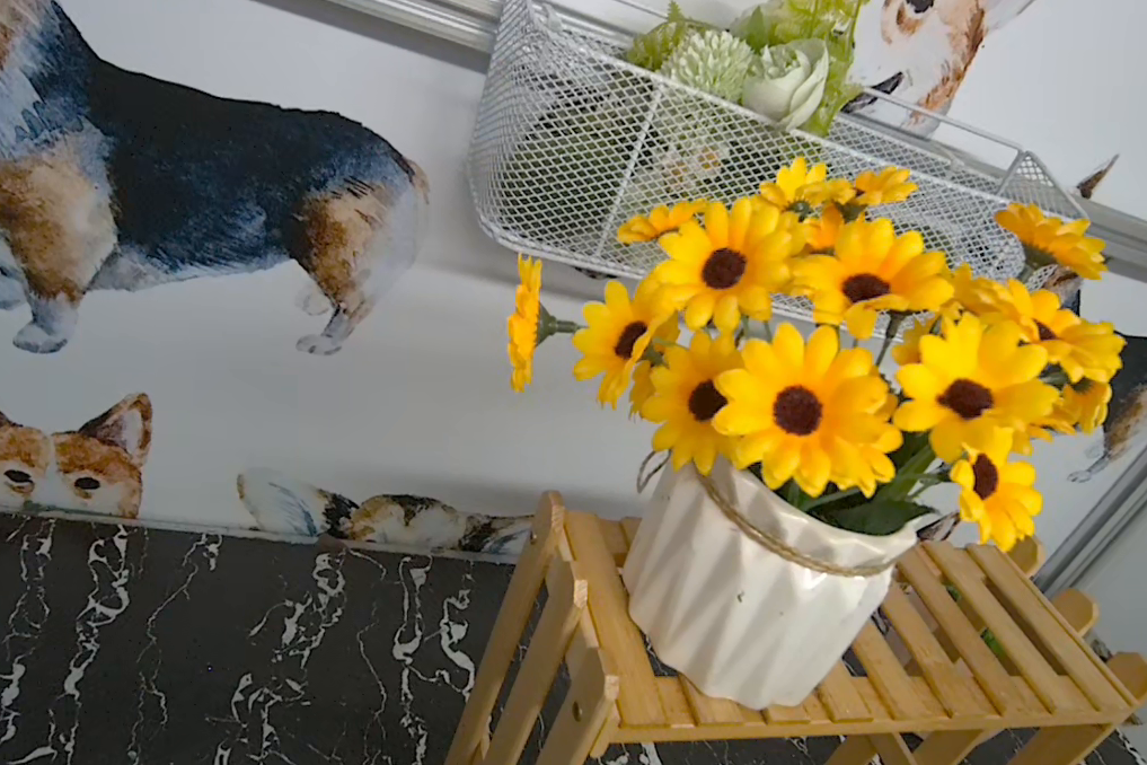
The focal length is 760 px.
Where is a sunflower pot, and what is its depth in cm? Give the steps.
Position in the image: (757, 590)
Edges: (630, 550), (863, 624)
Size in the image = √((863 - 630)² + (624 - 550)²) = 244 px
True size ≈ 8.7 cm
Distance = focal length × true size / size in the image = 760 × 8.7 / 244 = 27.1 cm
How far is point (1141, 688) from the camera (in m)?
0.362
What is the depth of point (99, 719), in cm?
48.2
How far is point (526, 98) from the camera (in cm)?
39.3
